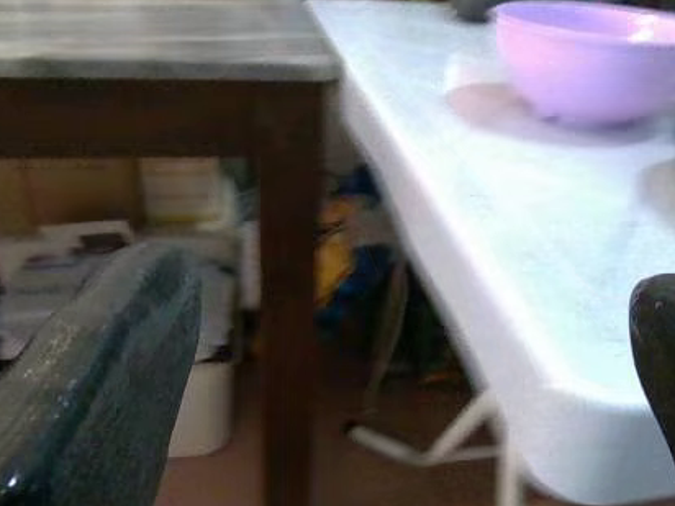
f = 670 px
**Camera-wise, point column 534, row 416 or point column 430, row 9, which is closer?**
point column 534, row 416

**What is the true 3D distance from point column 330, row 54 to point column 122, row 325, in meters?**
approximately 0.514 m

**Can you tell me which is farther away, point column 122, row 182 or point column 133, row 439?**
point column 122, row 182

